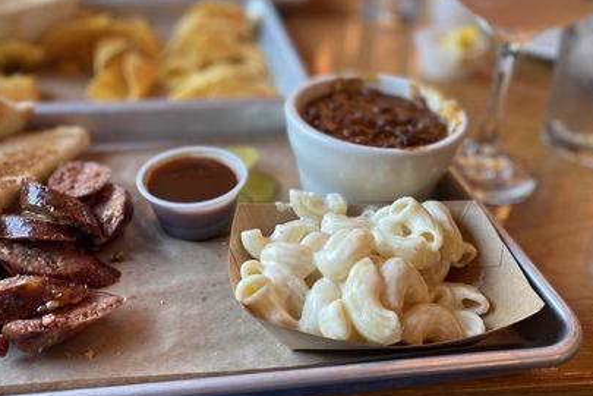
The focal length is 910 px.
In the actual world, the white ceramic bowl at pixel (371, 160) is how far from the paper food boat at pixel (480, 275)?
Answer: I'd say 7.6 centimeters.
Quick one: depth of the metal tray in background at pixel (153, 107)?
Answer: It's 56.4 centimeters away.
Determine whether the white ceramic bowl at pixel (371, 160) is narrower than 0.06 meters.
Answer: No
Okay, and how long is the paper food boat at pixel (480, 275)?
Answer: About 14.1 centimeters.
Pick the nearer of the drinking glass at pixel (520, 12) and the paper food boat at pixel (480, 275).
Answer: That would be the paper food boat.
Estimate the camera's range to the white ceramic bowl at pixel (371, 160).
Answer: It's roughly 45.1 centimeters from the lens.
